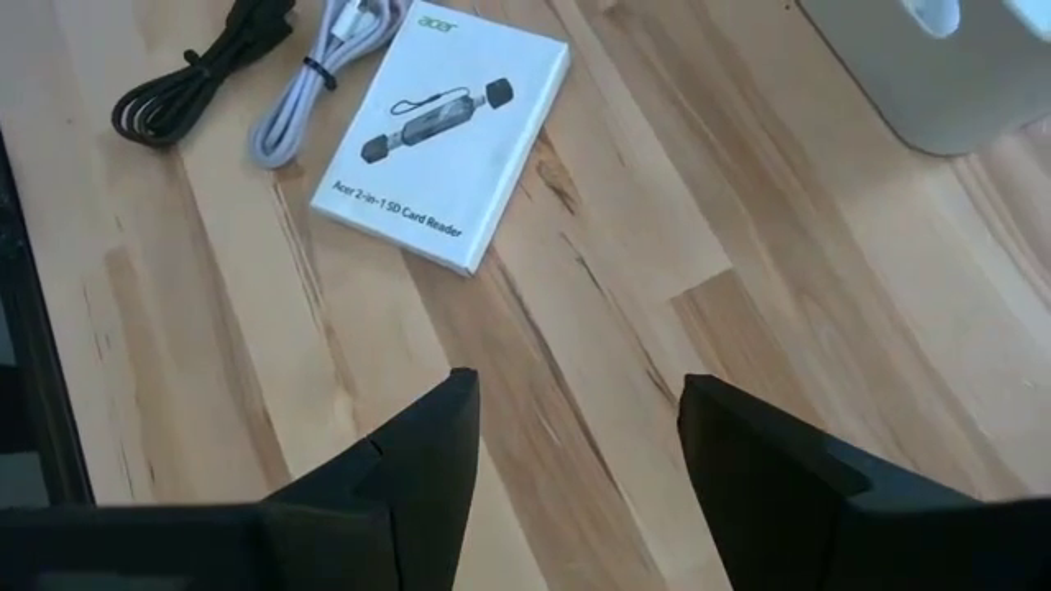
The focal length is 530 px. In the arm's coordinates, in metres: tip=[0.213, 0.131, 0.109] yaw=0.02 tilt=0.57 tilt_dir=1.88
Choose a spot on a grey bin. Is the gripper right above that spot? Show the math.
Grey bin: pixel (969, 68)
Spot straight below the gripper: (610, 394)
Error right in the picture ≈ 0.128 m
Error up in the picture ≈ 0.111 m
Picture right, in the arm's axes = (cos(yaw), sin(yaw)) = (cos(0.02), sin(0.02)) = (1.000, 0.020)
Picture up, in the arm's axes = (-sin(yaw), cos(yaw)) = (-0.020, 1.000)
Move = error right × picture right + error up × picture up = 0.128 × (1.000, 0.020) + 0.111 × (-0.020, 1.000) = (0.126, 0.114) m
Target = tip + move = (0.213, 0.131) + (0.126, 0.114) = (0.339, 0.245) m
Distance to move = √(0.126² + 0.114²) = 0.170 m
Lined up (within 0.02 m)? 0.170 ≥ 0.02, so no
